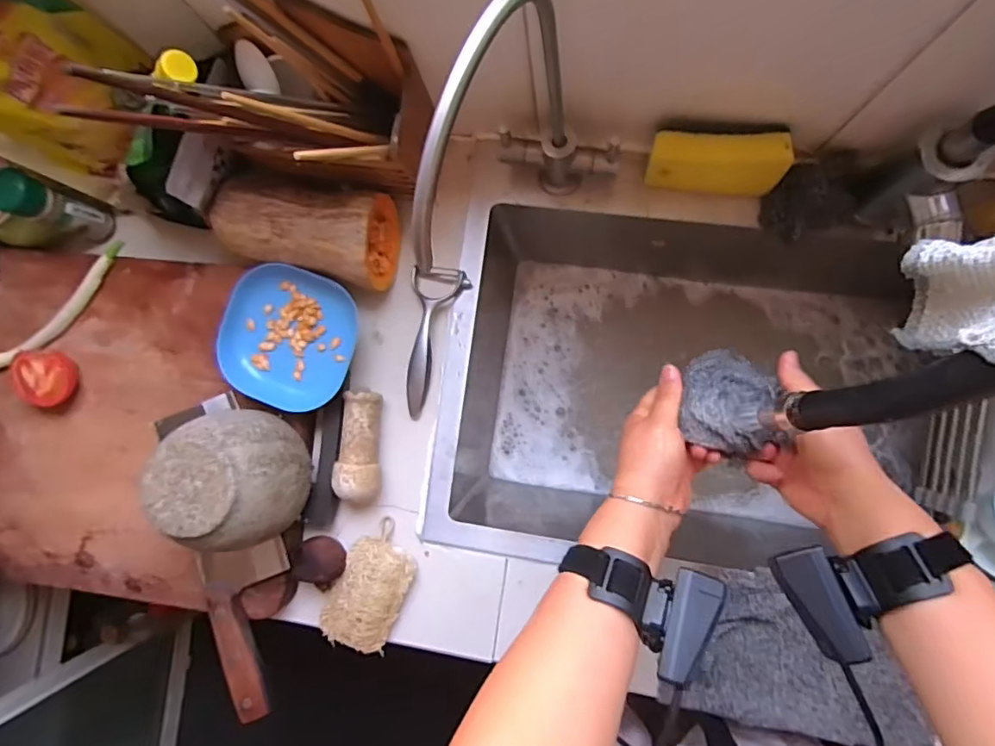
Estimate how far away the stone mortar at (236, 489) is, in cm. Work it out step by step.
Edges: (140, 480), (311, 480)
Real size ≈ 15.3 cm
Size in the image = 311 - 140 = 171 px
Focal length ≈ 550 px
Depth = focal length · real size / size in the image = 550 · 15.3 / 171 = 49.2 cm
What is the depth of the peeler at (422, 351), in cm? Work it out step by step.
Edges: (429, 270), (418, 419)
Real size ≈ 14.8 cm
Size in the image = √((429 - 418)² + (419 - 270)²) = 149 px
Depth = focal length · real size / size in the image = 550 · 14.8 / 149 = 54.6 cm
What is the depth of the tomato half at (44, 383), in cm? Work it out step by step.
Edges: (9, 375), (80, 375)
Real size ≈ 7.0 cm
Size in the image = 80 - 9 = 71 px
Depth = focal length · real size / size in the image = 550 · 7.0 / 71 = 54.2 cm
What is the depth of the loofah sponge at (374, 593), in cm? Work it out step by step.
Edges: (390, 517), (332, 644)
Real size ≈ 13.8 cm
Size in the image = √((390 - 332)² + (644 - 517)²) = 140 px
Depth = focal length · real size / size in the image = 550 · 13.8 / 140 = 54.2 cm
